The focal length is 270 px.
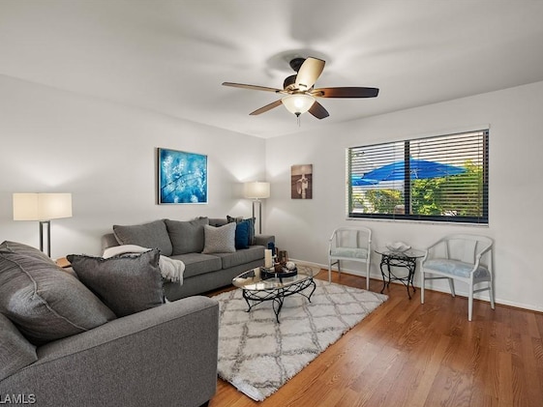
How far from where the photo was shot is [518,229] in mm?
2961

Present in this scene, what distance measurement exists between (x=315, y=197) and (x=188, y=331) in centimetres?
362

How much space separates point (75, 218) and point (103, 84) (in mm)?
1542

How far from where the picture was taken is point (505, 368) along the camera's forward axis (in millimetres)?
1923

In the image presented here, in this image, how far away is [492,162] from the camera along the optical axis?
122 inches

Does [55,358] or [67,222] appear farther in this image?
[67,222]

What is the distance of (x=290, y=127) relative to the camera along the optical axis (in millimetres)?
4685

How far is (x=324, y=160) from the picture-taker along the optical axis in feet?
15.2

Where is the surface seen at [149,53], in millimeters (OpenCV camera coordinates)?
(-1027, -1269, 2357)

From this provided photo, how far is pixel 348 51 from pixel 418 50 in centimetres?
58

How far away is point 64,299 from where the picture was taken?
1.14 metres

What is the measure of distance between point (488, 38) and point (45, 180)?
433cm

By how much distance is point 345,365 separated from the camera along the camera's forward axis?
2.00 m

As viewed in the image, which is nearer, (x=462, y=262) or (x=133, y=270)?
(x=133, y=270)

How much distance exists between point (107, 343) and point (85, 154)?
2877 mm

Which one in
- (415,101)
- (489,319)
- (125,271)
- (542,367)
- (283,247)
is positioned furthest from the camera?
(283,247)

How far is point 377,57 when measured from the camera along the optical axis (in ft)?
7.69

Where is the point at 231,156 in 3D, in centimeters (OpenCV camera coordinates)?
(-71, -85, 496)

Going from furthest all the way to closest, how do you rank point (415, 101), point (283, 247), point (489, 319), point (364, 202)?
point (283, 247) > point (364, 202) > point (415, 101) > point (489, 319)

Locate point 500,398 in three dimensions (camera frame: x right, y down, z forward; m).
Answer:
(1.41, 1.20, 1.64)

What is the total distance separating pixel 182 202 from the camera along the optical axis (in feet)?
13.9

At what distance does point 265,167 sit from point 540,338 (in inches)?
176
